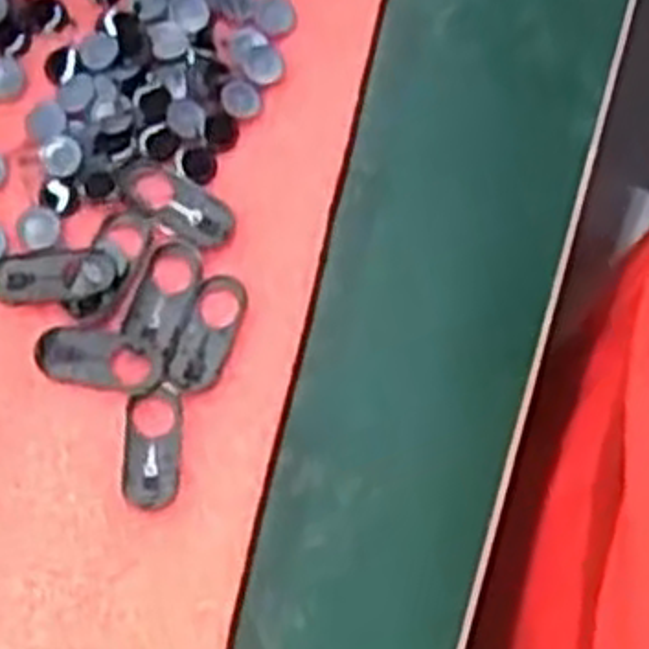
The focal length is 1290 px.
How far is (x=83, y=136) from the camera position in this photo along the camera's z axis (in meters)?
0.343

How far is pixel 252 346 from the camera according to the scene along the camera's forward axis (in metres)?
0.331

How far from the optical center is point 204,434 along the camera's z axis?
0.326m

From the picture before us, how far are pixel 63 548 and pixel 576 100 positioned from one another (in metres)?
0.183

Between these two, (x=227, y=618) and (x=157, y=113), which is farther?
(x=157, y=113)

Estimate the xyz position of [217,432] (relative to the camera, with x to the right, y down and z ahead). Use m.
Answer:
(-0.027, 0.027, 0.326)

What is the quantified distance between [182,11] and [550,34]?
0.334 feet

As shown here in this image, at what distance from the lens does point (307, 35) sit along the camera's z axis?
0.358 meters

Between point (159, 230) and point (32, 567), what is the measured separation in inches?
3.55

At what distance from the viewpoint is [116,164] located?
344mm

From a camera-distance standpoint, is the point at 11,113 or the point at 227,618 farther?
the point at 11,113

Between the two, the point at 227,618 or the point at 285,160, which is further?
the point at 285,160

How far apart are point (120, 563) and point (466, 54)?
16.7cm

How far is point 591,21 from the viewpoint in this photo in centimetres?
36.8

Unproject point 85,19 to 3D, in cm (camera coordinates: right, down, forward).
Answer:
(-6.3, -8.1, 35.6)

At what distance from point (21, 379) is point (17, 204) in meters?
0.046

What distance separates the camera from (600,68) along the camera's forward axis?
364 mm

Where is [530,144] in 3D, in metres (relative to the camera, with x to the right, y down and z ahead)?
(0.057, -0.049, 0.356)

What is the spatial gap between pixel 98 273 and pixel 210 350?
0.112 feet

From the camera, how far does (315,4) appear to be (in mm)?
361

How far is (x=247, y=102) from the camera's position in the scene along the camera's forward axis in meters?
0.350
